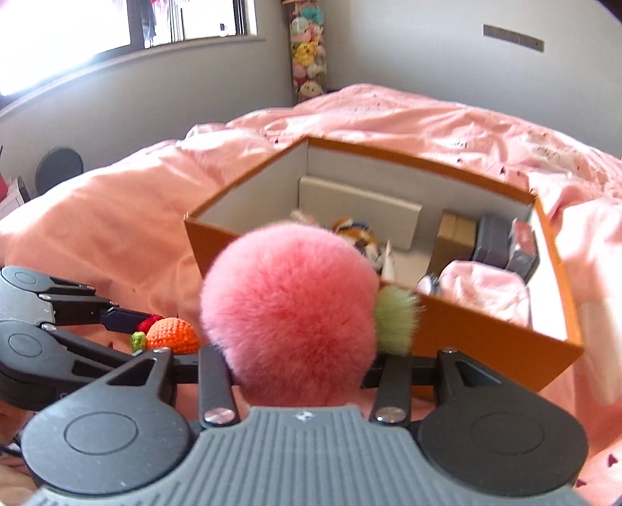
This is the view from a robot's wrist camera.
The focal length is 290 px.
The point at (179, 322) lies at roughly 7.2 in from the camera.
The estimated depth of the point at (206, 466) from the camera is 1.6 in.
Relative to the camera, the point at (549, 192) sits at a depth of 12.4 in.
The point at (476, 382) is at a depth of 2.7 in.
Measured from the camera, the point at (521, 178) is 14.5 in away.
